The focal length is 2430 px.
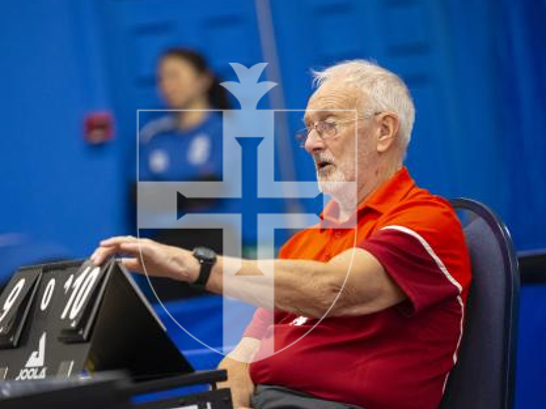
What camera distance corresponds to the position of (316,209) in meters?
6.34

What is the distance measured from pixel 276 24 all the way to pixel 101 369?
9474 mm

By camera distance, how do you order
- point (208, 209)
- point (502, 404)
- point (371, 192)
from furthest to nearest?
point (208, 209) → point (371, 192) → point (502, 404)

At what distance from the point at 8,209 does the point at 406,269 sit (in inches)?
335

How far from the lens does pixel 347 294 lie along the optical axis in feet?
16.7

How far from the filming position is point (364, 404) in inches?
202

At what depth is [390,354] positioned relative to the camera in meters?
5.17

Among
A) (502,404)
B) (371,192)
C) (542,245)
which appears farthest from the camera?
(542,245)

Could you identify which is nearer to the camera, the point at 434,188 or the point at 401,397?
the point at 401,397

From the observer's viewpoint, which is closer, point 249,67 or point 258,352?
point 258,352

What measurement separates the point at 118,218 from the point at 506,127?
2227 mm

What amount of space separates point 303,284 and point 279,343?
0.40 meters

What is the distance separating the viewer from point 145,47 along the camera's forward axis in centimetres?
1386

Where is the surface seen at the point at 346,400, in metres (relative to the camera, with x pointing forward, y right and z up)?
(5.15, 0.16, -0.42)

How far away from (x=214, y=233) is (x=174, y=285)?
1286 mm

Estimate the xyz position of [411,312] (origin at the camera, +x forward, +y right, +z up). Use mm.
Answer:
(5171, 295, -231)

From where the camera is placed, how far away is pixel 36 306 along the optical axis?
5.01m

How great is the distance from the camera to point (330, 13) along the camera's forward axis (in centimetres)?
1426

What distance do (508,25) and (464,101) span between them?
1422 mm

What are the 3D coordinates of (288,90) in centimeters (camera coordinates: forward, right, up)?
(1379, 9, 65)

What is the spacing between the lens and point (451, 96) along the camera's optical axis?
47.5ft

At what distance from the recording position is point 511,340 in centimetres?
490

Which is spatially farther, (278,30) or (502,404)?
(278,30)
